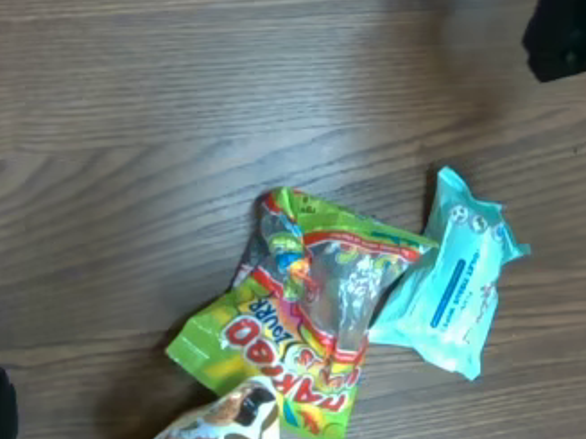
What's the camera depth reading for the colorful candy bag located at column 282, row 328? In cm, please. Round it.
37cm
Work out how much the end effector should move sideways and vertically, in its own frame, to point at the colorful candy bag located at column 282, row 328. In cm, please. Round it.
2cm left, 17cm down
